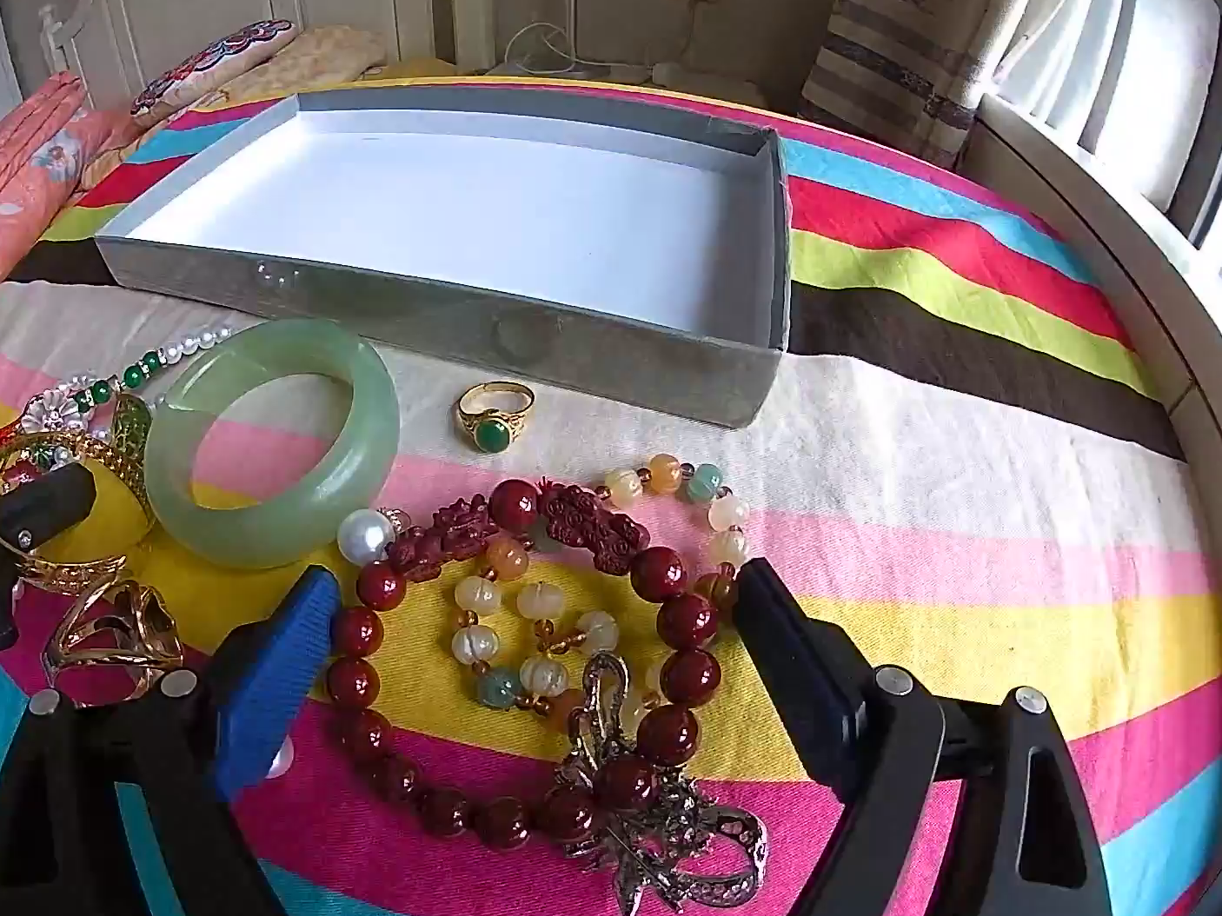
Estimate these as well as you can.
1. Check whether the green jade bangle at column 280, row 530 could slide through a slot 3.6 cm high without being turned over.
Yes
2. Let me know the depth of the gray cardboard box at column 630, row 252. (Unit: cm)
19.7
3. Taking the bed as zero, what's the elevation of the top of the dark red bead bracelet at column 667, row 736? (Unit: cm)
2.0
